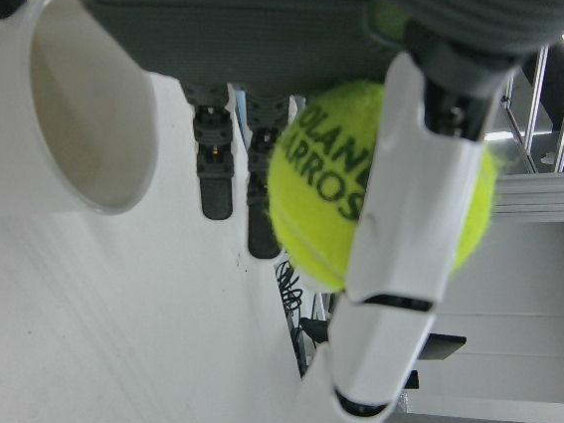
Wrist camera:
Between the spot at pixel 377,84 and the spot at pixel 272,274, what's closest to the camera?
The nearer one is the spot at pixel 377,84.
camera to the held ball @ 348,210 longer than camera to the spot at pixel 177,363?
no
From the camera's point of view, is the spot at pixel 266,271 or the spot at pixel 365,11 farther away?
The spot at pixel 266,271 is the farther one.
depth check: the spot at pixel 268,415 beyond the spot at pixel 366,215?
yes
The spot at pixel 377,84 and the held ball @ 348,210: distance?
It's about 2.7 cm.
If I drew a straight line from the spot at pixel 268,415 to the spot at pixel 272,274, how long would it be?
~21.1 cm
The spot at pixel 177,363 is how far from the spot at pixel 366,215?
I'd say 37.5 cm.
